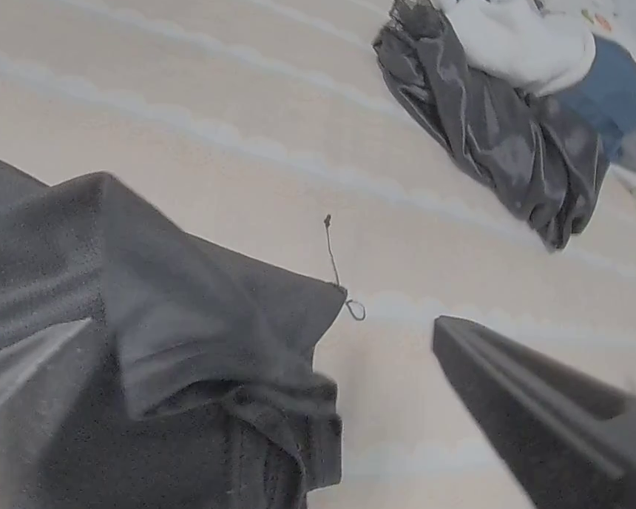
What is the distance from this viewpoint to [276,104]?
23.0 centimetres

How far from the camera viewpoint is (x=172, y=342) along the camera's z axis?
13.4 centimetres

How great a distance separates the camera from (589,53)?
0.306m

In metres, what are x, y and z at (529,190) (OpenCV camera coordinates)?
(0.167, -0.042, 0.287)

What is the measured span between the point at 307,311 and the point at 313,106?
14.1 centimetres

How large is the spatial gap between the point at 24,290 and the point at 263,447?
104 millimetres

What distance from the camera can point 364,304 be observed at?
208 mm

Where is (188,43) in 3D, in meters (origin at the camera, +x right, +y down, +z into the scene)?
(-0.084, -0.136, 0.215)

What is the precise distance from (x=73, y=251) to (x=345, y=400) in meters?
0.135

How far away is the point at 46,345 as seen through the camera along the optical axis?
0.255ft

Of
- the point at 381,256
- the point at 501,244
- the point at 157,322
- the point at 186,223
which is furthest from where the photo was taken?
the point at 501,244

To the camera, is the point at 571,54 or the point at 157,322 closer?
the point at 157,322

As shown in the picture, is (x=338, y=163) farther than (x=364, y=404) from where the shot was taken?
Yes

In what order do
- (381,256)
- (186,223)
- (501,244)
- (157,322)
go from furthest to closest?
(501,244), (381,256), (186,223), (157,322)

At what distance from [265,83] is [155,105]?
0.078 metres

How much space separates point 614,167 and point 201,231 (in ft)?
1.812

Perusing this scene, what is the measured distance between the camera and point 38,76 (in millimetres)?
158

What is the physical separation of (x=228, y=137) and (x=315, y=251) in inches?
3.12

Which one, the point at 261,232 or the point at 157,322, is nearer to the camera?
the point at 157,322

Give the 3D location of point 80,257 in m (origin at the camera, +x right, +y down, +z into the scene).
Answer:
(-0.089, 0.005, 0.131)

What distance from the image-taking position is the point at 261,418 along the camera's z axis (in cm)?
14.4

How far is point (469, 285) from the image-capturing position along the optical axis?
0.817ft

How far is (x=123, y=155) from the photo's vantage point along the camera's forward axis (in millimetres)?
171
